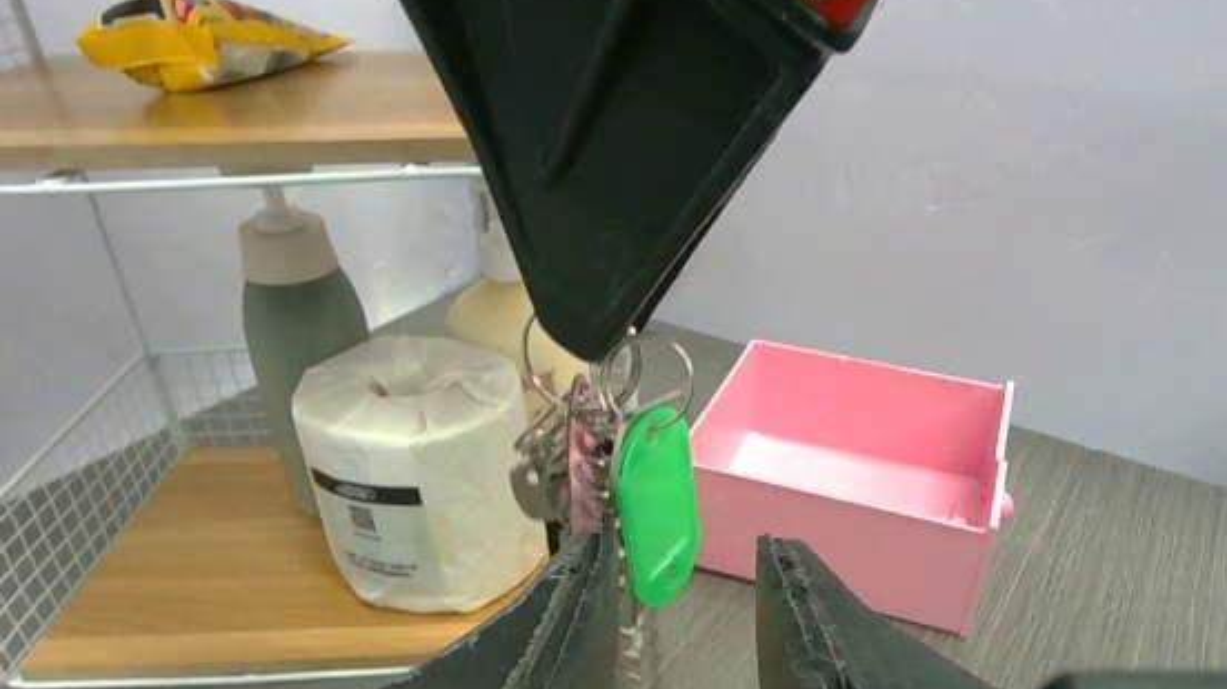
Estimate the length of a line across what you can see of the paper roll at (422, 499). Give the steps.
Real span ≈ 13.9 cm
Edge pixels: (397, 339), (440, 609)
Apparent span = √((440 − 397)² + (609 − 339)²) = 273 px
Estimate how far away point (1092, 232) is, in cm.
58.9
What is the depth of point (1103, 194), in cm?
57.4
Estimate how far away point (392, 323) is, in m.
0.75
